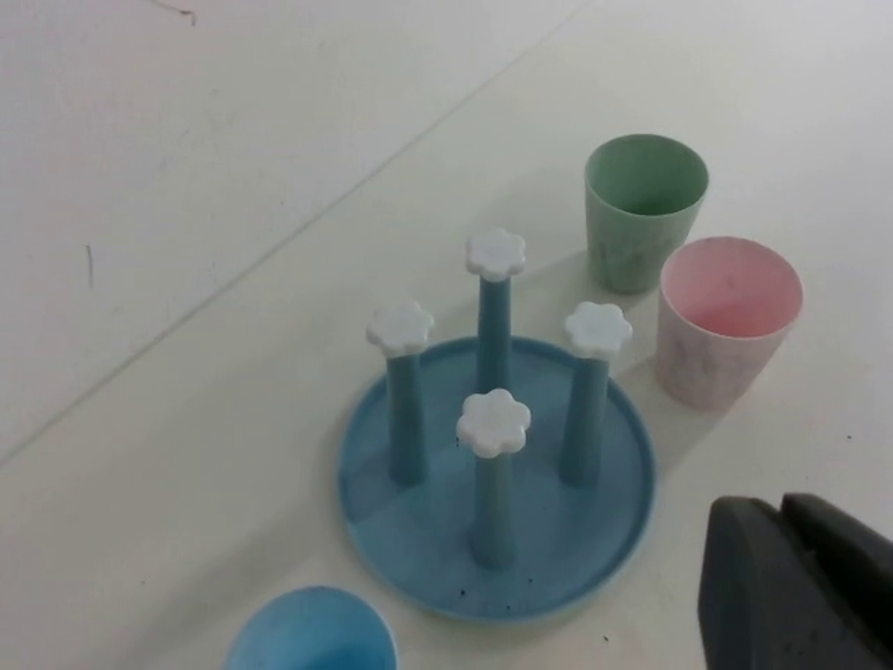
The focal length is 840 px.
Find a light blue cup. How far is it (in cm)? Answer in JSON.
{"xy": [317, 627], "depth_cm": 41.2}
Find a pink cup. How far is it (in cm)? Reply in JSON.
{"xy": [730, 293], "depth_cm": 53.1}
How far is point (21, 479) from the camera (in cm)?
55.9
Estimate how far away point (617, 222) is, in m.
0.54
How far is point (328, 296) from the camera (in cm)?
63.7
